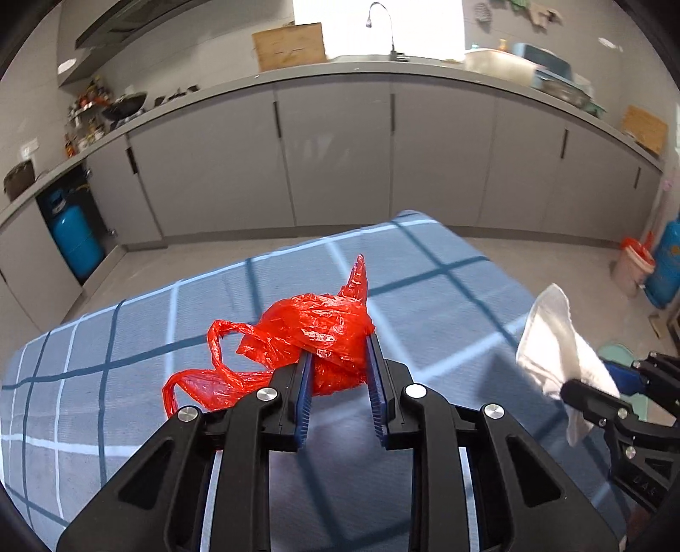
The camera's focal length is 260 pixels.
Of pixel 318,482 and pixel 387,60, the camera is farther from pixel 387,60.
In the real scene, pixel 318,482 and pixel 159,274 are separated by 1.379 m, point to point.
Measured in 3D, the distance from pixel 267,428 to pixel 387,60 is 1.581 m.
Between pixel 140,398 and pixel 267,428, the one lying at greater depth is pixel 140,398.
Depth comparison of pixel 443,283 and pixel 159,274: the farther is pixel 159,274.
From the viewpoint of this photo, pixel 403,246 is 0.324 m away.
